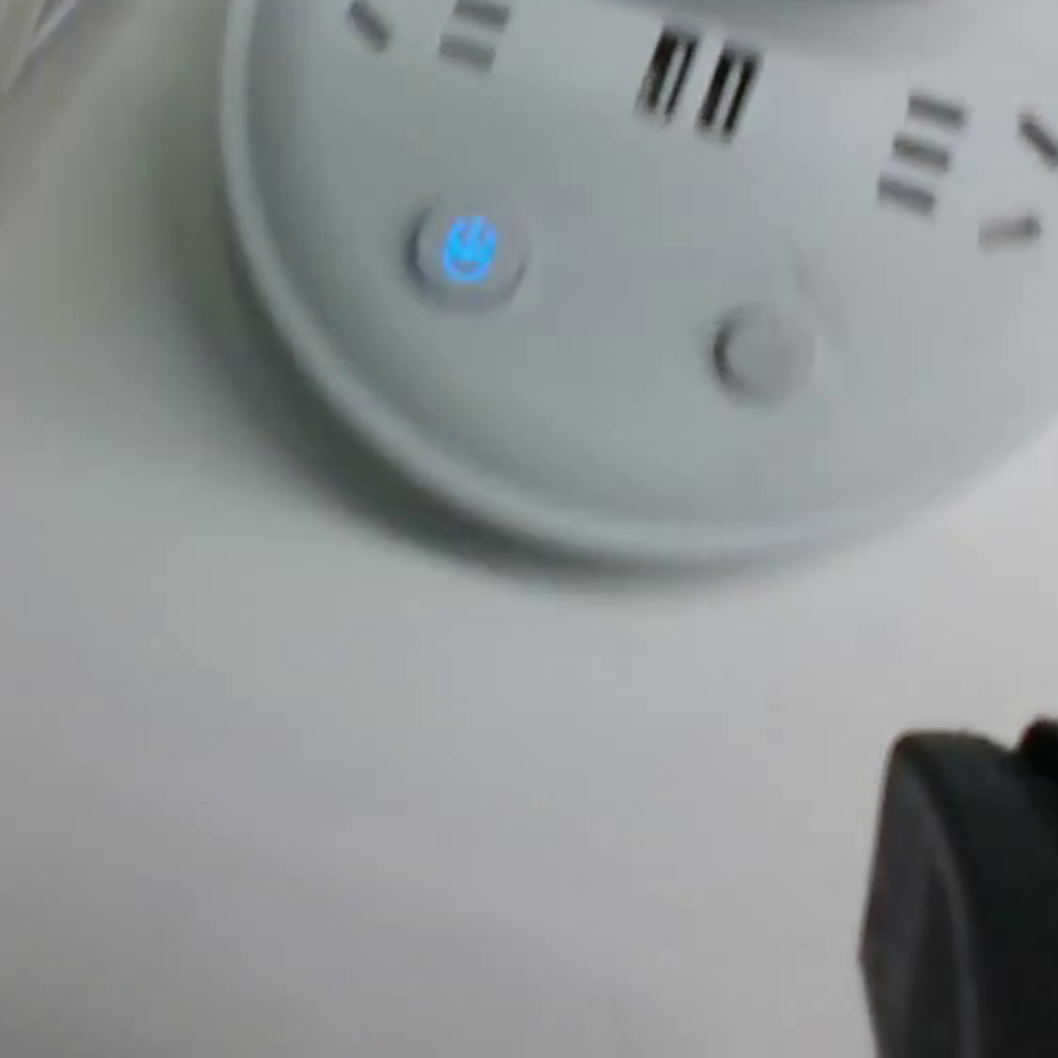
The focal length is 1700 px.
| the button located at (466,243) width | 0.016m |
